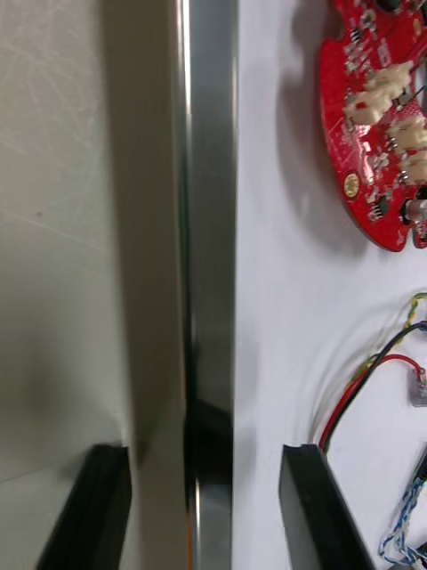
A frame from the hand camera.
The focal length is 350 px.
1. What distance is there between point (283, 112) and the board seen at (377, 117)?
2.5 centimetres
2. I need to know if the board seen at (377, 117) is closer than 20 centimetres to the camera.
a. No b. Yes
b
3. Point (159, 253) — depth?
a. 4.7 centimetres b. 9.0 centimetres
b
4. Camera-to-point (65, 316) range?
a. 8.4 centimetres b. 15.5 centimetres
a
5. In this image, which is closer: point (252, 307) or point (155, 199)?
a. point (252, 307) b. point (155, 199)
b
